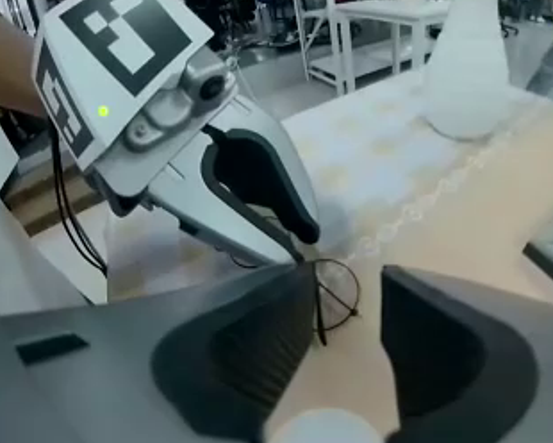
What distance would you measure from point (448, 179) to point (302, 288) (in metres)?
0.204

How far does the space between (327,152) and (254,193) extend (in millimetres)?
130

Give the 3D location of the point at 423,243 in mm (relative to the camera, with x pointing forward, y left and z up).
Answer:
(197, -114, -23)

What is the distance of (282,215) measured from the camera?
0.196 meters

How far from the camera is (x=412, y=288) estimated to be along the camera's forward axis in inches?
3.25

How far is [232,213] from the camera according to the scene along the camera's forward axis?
16.5 centimetres

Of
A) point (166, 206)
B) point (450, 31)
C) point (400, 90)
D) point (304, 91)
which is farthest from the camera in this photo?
point (304, 91)

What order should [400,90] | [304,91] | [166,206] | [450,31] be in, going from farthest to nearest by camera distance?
[304,91], [400,90], [450,31], [166,206]

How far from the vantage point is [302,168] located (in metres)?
0.194

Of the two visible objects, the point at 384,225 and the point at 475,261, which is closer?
the point at 475,261

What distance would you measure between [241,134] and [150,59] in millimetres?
74

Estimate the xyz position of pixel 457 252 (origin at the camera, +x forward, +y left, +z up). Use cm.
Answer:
(18.2, -13.5, -3.2)

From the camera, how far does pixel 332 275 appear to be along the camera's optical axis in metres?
0.208

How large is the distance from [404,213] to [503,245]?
8.9cm

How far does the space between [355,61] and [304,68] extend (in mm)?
505

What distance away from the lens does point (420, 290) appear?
0.264 feet

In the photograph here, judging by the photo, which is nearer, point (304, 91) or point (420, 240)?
point (420, 240)

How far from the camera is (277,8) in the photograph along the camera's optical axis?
311.6 centimetres

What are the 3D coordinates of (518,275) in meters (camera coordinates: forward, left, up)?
(0.152, -0.168, -0.054)

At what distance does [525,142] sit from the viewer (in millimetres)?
215

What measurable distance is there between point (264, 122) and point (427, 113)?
8.52 inches

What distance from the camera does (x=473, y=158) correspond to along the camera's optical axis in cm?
23.0

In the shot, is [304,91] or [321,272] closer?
[321,272]
